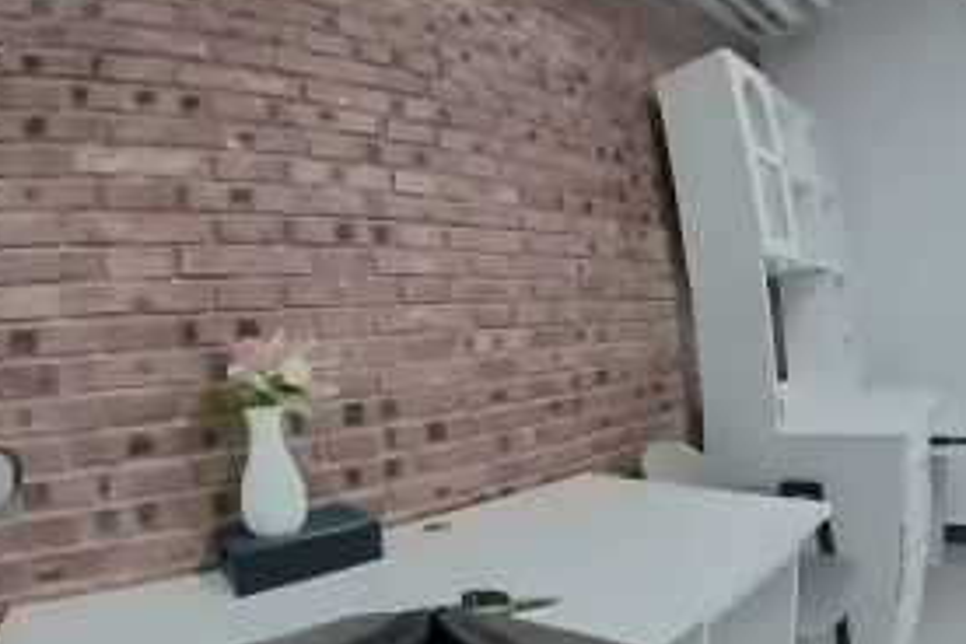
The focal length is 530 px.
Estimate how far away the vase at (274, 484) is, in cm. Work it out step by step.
Real span ≈ 20.6 cm
Endpoints: (274, 407), (274, 537)
Span in pixels = 537 - 407 = 130 px
Depth = focal length * real span / span in pixels = 530 * 20.6 / 130 = 84.0 cm
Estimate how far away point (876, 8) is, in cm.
181.9
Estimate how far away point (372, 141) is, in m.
1.08
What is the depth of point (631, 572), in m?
0.70
